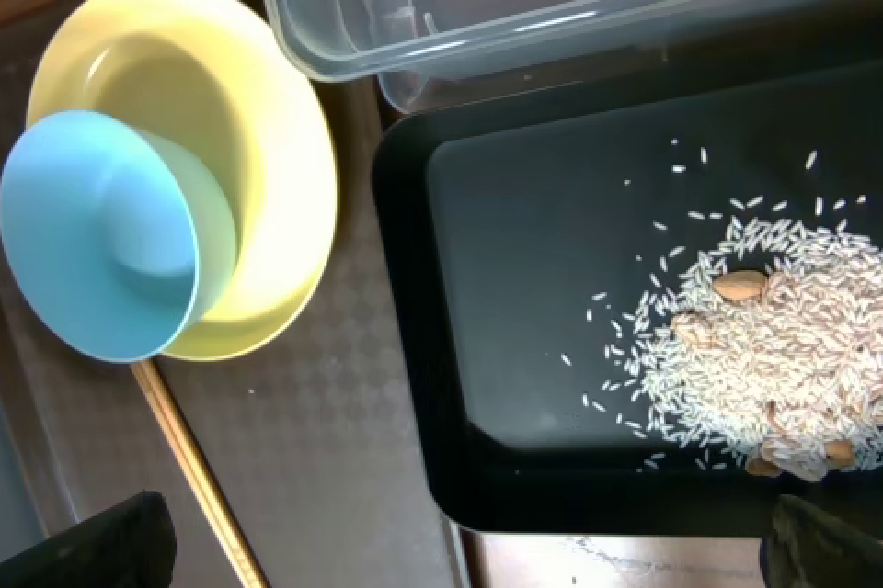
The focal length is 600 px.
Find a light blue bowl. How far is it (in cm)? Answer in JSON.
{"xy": [116, 214], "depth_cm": 33.1}
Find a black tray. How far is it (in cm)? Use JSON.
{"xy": [525, 180], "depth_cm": 26.7}
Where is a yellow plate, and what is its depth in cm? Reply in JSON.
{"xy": [173, 65], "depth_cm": 29.8}
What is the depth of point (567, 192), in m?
0.263
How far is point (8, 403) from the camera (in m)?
0.388
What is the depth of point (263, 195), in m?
0.301
